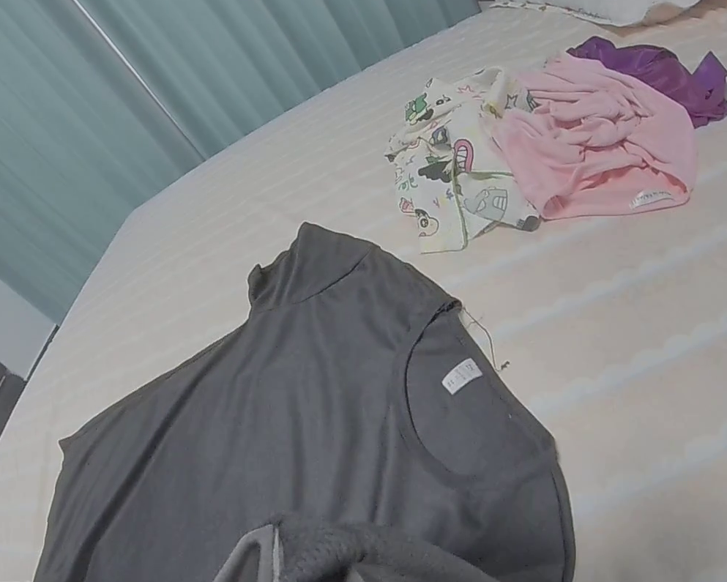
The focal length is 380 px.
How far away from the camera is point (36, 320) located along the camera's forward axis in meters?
1.906

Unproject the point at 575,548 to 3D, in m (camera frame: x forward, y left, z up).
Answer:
(0.191, -0.136, -0.147)

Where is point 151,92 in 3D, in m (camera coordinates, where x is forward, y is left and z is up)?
(1.374, 0.855, 0.880)

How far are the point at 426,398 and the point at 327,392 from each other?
94mm

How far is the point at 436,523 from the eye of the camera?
0.752 ft

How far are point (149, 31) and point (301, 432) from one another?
5.548 feet

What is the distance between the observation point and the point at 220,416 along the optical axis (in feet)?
1.222

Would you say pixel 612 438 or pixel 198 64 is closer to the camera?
pixel 612 438

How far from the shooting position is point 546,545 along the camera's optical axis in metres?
0.194

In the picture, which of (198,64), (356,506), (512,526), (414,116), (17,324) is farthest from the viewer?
(17,324)

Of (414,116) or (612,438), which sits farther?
(414,116)

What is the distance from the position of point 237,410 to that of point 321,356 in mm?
107

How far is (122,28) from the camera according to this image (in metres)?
1.187

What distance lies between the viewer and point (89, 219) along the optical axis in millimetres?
1688

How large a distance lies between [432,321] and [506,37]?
2.859 ft

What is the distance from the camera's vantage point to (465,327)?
1.123ft

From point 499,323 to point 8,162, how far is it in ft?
7.361

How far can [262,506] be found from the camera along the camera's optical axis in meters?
0.275

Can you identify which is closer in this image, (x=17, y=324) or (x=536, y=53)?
(x=536, y=53)

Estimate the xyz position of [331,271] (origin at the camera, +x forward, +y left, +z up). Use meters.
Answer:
(0.467, 0.039, 0.024)

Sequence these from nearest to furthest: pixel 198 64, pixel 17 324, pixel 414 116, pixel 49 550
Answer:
pixel 49 550 < pixel 414 116 < pixel 198 64 < pixel 17 324

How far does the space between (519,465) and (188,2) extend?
1755 millimetres

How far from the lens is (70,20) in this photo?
43.06 inches
